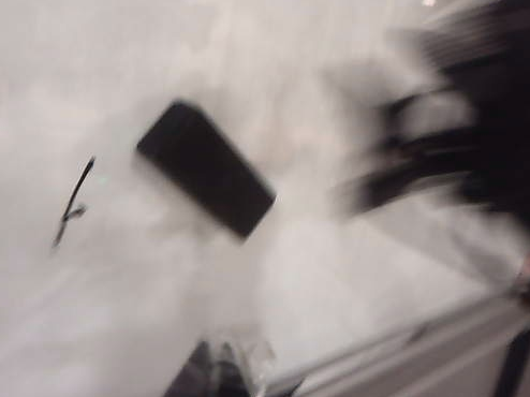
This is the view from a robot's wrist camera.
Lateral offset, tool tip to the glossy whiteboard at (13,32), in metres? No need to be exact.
0.13 metres to the left.
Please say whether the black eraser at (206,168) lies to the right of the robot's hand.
No.
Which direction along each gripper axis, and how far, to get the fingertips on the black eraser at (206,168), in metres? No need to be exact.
0.03 metres to the left; 0.11 metres down; 0.27 metres forward.
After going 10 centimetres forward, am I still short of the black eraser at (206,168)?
Yes.
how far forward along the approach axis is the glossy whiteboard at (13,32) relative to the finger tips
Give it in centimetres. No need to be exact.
21 centimetres.
